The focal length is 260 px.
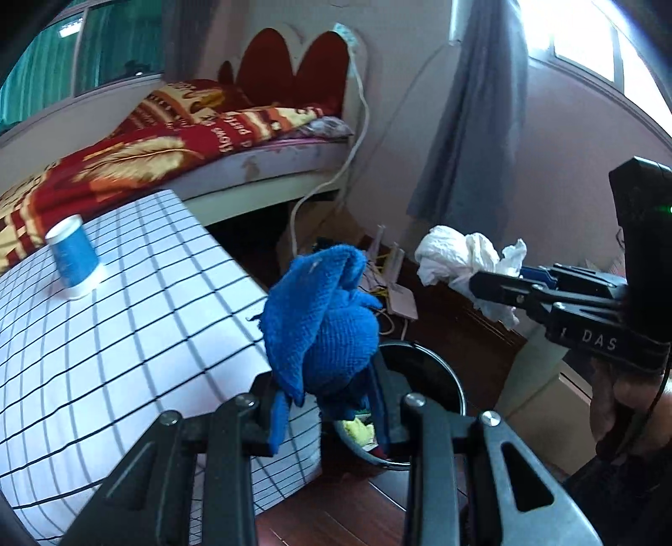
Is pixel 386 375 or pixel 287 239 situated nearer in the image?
pixel 386 375

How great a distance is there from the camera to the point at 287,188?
32.53 inches

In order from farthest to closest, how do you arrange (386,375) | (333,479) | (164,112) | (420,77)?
1. (164,112)
2. (420,77)
3. (333,479)
4. (386,375)

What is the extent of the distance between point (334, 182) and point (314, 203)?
0.121m

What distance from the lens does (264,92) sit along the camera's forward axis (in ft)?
3.448

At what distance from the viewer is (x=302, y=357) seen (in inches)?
3.33

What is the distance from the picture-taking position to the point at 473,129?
0.479m

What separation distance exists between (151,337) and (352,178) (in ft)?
3.292

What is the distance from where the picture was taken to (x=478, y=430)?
61mm

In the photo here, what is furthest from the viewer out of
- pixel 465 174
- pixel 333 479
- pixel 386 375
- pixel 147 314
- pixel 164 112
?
pixel 164 112

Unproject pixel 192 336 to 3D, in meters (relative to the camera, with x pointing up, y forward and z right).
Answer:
(-0.042, 0.193, -0.115)

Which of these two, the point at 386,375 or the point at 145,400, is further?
the point at 145,400

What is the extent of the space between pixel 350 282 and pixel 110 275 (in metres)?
0.312

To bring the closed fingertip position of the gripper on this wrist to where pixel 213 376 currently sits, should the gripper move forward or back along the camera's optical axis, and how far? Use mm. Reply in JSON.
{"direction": "forward", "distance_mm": 38}

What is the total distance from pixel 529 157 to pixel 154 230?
36.51 inches

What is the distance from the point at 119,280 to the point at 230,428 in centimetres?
28.4

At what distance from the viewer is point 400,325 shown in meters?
0.821

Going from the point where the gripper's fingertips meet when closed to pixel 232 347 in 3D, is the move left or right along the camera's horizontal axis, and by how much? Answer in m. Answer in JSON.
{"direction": "left", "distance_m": 0.076}

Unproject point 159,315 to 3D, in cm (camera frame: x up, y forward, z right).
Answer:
(-2.7, 20.4, -15.9)

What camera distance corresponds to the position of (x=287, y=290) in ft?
0.311

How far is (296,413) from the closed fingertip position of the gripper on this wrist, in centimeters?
13.3

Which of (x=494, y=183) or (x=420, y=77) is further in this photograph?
(x=420, y=77)

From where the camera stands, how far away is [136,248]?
0.928 ft

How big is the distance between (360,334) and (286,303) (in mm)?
31

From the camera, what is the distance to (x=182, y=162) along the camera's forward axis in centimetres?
50.0

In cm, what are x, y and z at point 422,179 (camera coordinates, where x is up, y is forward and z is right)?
(29.7, 64.1, 26.3)

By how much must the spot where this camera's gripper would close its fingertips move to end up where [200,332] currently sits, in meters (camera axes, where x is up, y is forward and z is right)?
(-0.004, 0.066, -0.109)
